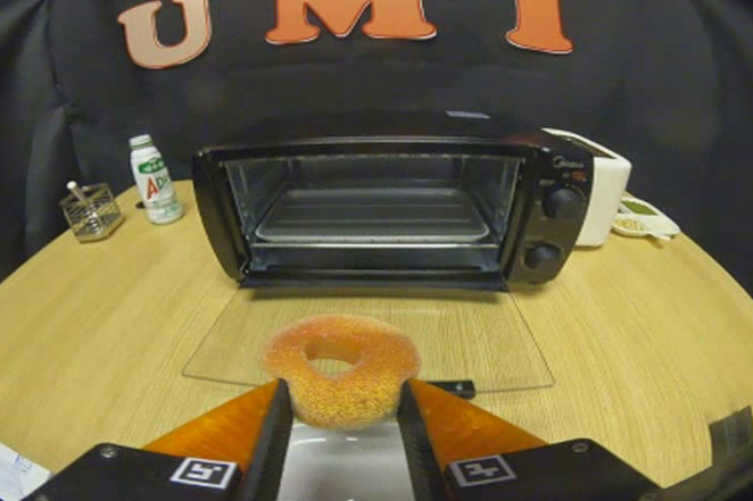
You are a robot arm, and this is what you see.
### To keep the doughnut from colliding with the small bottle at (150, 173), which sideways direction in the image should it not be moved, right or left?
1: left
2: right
1

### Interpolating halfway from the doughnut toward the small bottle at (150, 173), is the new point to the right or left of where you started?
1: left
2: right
1

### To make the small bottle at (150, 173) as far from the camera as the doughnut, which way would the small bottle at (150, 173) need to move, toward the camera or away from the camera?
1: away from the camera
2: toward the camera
2

